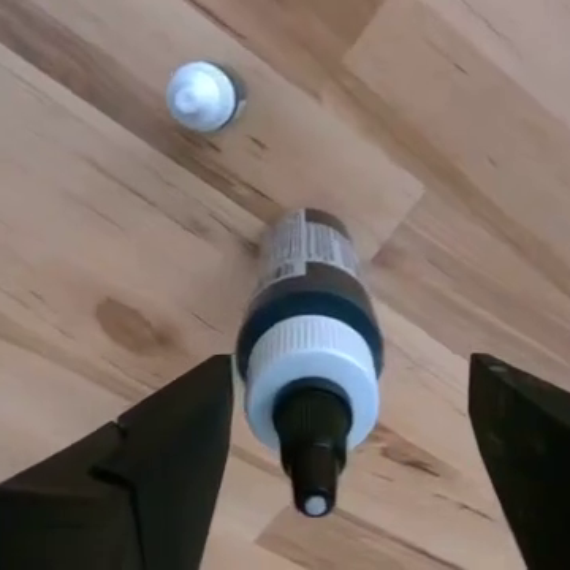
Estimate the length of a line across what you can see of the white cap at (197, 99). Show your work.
Actual span ≈ 1.8 cm
Opposite edges: (177, 120), (224, 73)
Apparent span = √((224 - 177)² + (120 - 73)²) = 66 px
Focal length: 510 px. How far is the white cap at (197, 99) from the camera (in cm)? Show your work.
Depth = focal length × actual span / apparent span = 510 × 1.8 / 66 = 13.9 cm
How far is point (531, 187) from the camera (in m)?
0.182
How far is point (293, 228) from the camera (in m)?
0.160
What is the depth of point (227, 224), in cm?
18.6
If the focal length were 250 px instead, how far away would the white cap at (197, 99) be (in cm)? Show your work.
Depth = focal length × actual span / apparent span = 250 × 1.8 / 66 = 6.8 cm
